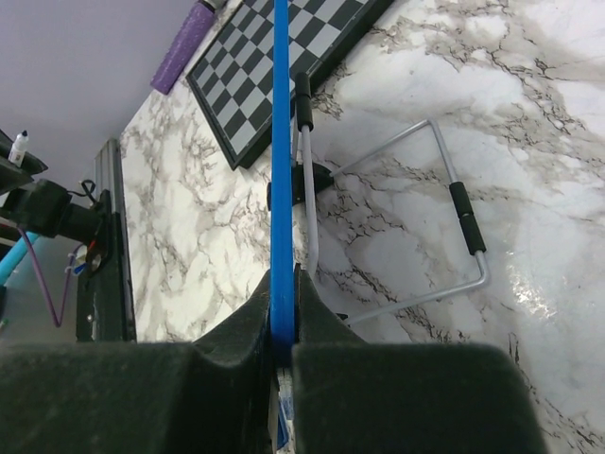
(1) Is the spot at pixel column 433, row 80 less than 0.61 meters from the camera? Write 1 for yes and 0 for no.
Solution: 1
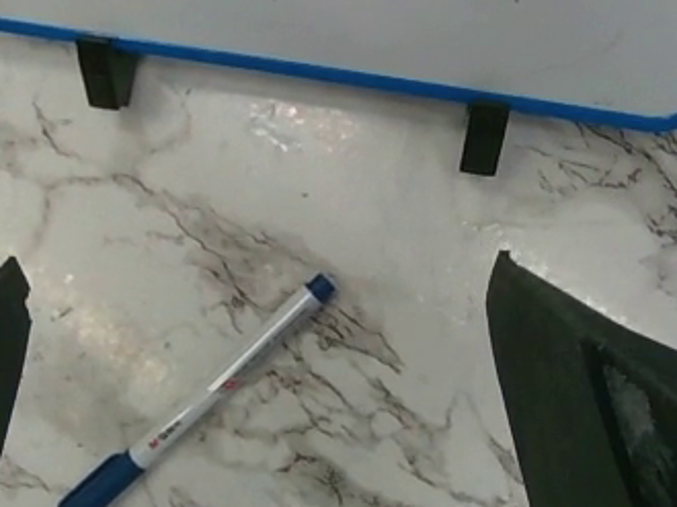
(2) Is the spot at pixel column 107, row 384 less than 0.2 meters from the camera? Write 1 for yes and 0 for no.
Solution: 0
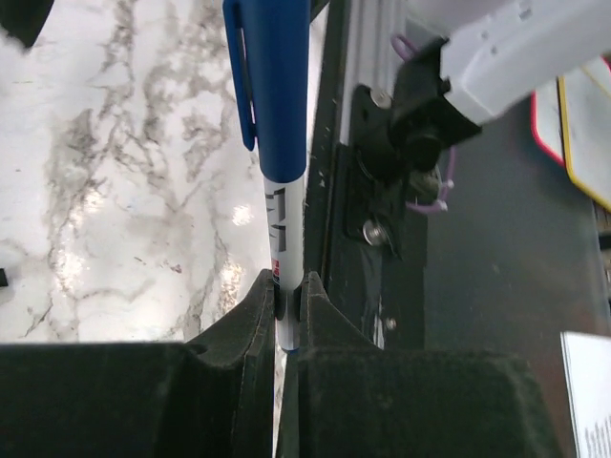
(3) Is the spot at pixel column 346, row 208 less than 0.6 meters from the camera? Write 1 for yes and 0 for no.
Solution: 1
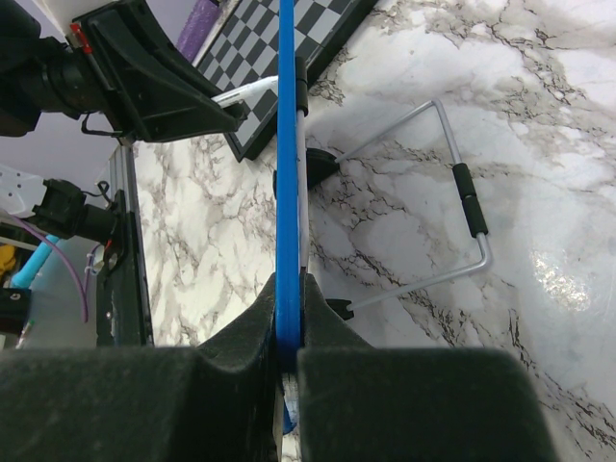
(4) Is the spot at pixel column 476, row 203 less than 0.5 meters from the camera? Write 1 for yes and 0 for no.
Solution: 1
